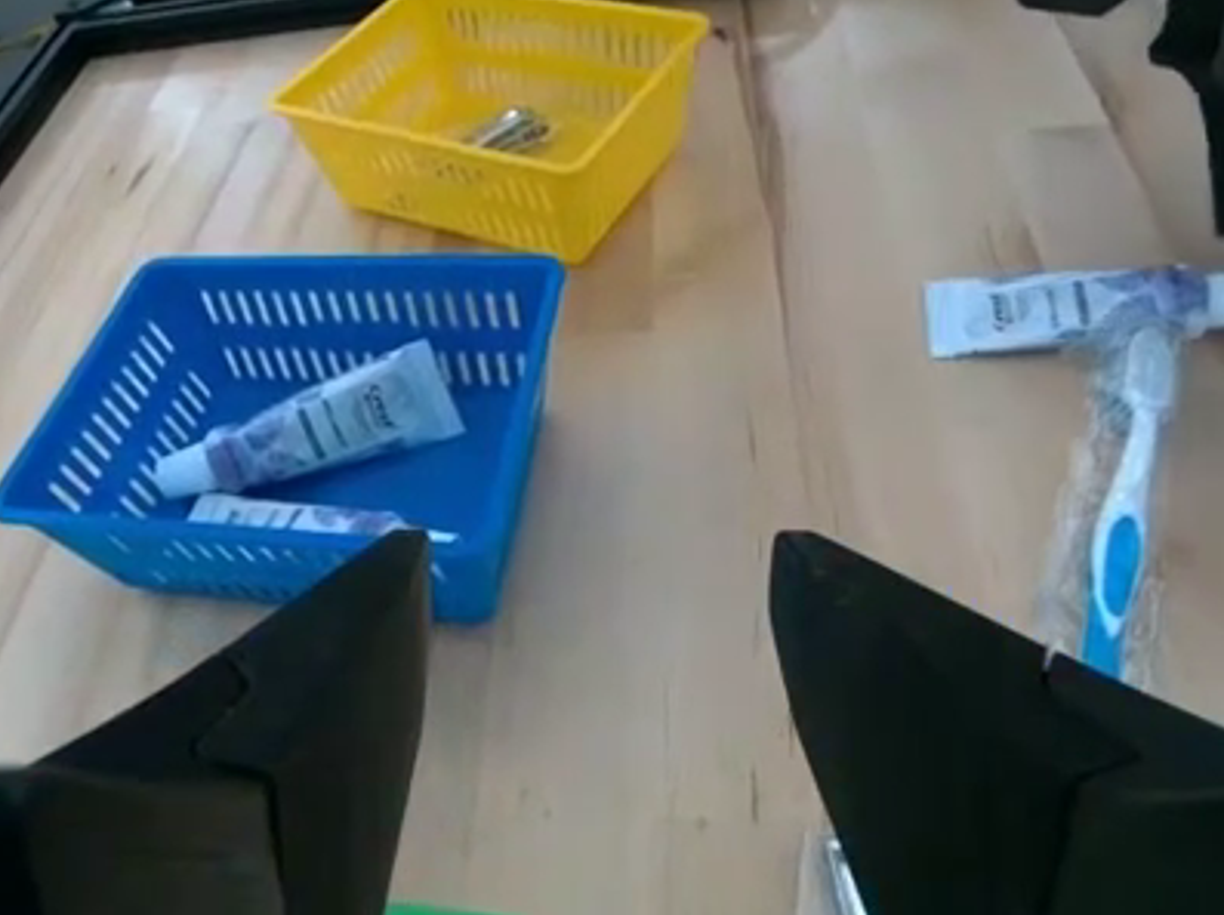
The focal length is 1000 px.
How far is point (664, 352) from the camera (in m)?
0.357
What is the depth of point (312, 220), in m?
0.449
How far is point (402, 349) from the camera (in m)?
0.328
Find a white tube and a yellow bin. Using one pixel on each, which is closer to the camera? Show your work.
White tube: at (380, 411), depth: about 33.3 cm
Yellow bin: at (464, 50), depth: about 46.3 cm
Comparison: 33.3 < 46.3
Closer to the camera: white tube
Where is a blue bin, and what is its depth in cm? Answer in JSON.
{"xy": [232, 328], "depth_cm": 36.0}
